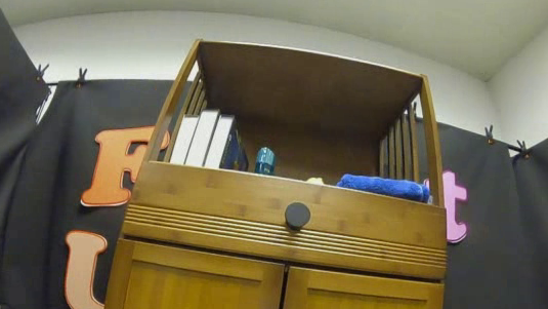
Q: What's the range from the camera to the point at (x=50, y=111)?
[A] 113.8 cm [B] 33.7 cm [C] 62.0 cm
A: [A]
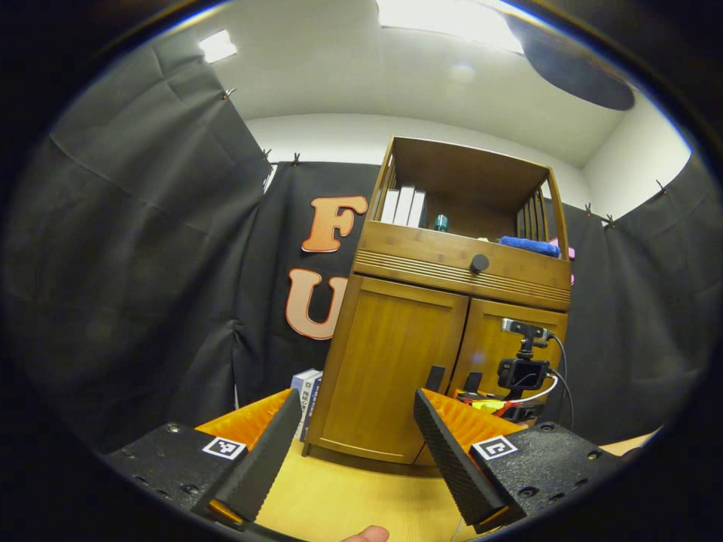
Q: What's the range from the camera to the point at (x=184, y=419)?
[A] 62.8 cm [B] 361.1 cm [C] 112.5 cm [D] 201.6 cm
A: [A]
